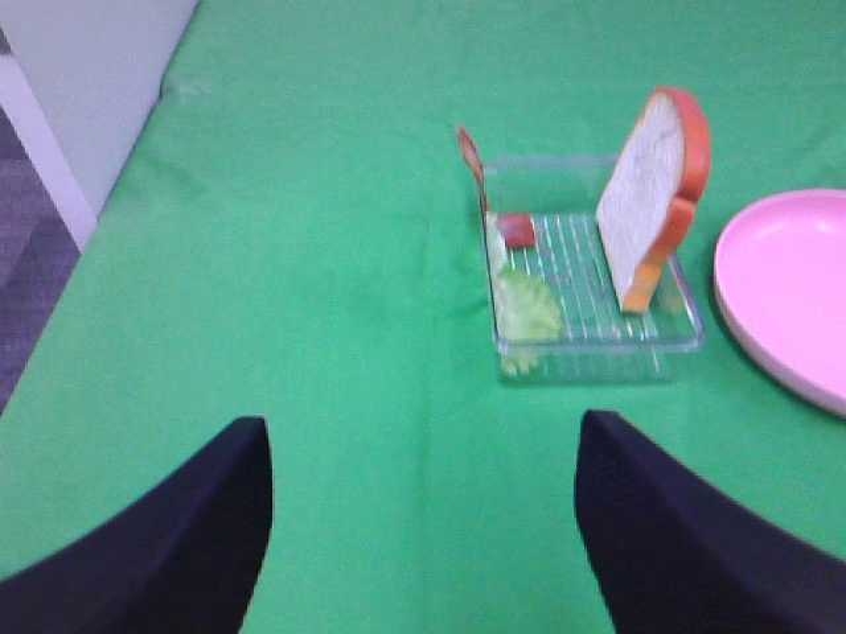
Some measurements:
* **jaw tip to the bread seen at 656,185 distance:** 37.4 cm.
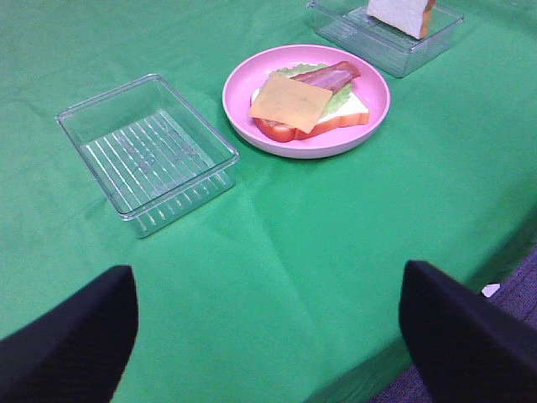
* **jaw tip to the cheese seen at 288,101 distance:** 42.3 cm.
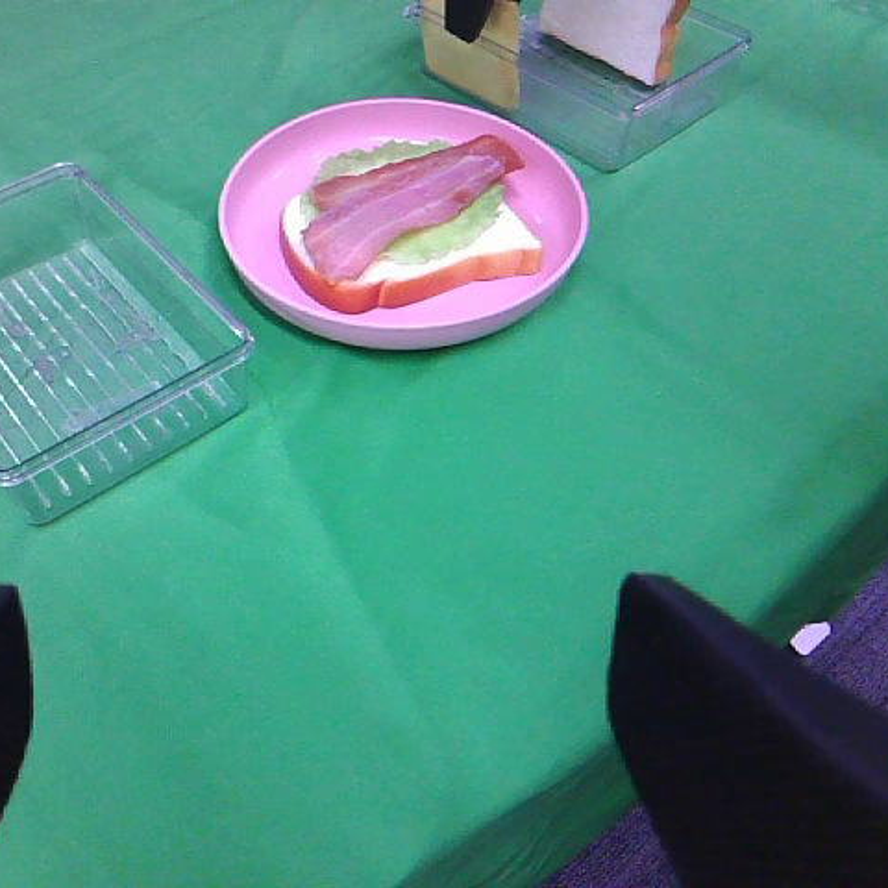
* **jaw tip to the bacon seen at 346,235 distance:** 40.9 cm.
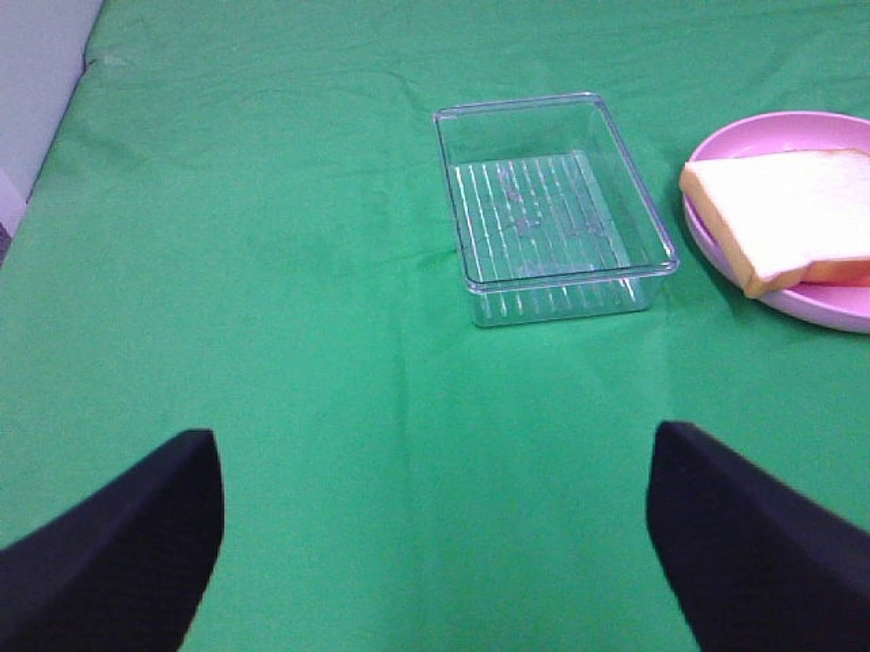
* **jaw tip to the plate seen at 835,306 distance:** 41.5 cm.
